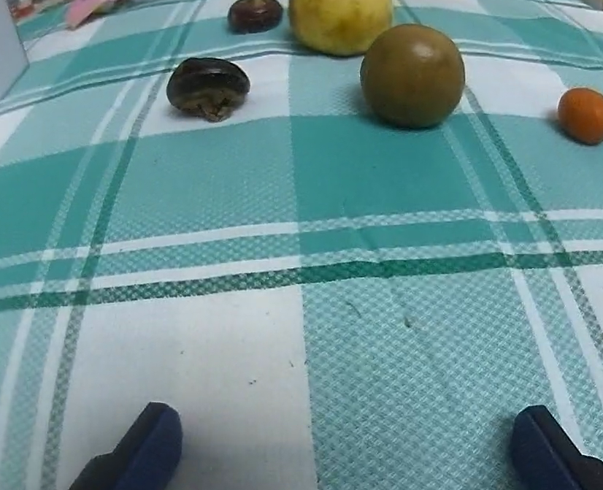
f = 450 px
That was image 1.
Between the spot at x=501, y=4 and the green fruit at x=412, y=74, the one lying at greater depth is the spot at x=501, y=4.
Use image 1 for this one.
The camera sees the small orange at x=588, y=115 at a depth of 0.180 m.
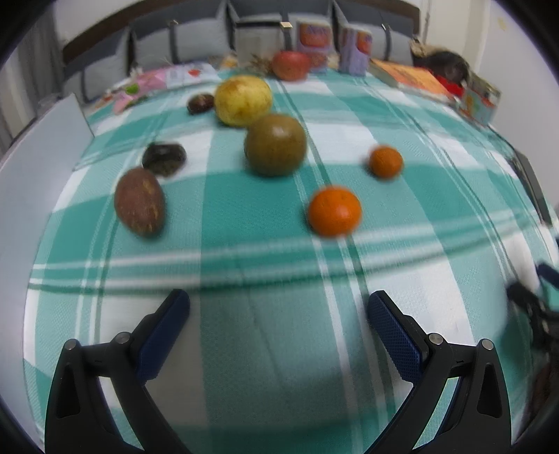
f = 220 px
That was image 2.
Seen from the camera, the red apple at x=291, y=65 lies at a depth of 0.272 m.
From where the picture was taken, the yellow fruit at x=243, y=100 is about 0.175 m away.
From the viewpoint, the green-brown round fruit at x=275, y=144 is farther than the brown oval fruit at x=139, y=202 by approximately 0.023 m.
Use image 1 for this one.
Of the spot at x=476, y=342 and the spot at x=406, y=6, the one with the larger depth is the spot at x=406, y=6.
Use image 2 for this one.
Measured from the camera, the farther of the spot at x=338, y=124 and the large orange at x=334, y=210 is the spot at x=338, y=124.
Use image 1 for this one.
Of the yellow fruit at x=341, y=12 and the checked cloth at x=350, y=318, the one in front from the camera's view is the checked cloth.
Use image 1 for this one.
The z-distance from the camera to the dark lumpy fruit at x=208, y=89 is 0.202 m.
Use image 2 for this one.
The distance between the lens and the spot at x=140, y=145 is 0.205 m.
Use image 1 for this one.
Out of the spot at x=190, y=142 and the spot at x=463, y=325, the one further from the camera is the spot at x=190, y=142.
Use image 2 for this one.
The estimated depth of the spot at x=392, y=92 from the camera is 0.312 m.
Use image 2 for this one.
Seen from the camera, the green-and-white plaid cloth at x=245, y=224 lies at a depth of 0.138 m.
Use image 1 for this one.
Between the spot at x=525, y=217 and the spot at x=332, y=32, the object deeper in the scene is the spot at x=332, y=32.
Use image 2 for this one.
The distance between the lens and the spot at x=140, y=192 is 0.114 m.
